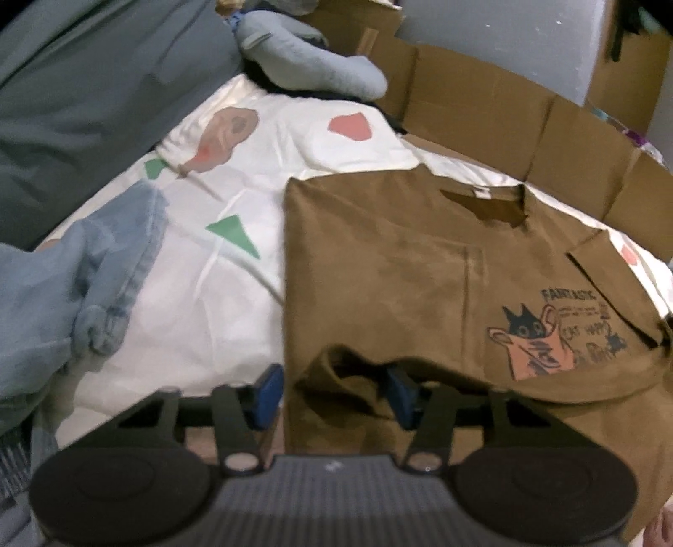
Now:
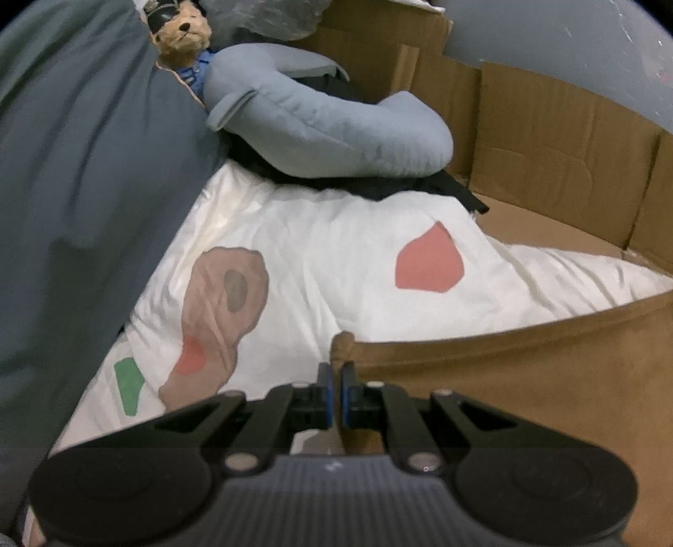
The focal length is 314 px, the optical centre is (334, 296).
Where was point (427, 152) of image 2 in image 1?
[364, 83]
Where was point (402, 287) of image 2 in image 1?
[332, 131]
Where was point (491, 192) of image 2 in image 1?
[418, 132]
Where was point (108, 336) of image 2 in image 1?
[144, 146]
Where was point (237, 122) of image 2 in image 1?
[257, 50]
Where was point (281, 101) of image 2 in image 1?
[284, 41]
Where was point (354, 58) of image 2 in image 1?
[334, 32]
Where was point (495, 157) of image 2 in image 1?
[422, 107]
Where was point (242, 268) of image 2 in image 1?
[244, 116]
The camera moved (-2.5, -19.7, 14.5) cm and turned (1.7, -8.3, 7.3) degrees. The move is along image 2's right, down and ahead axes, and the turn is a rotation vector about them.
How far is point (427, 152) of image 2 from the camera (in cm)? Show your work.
Same point in image 1: (364, 83)
Lens distortion: too large to triangulate
Depth ~ 27.9 cm
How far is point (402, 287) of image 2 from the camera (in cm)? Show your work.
Same point in image 1: (332, 131)
Lens distortion: too large to triangulate
Depth ~ 22.4 cm
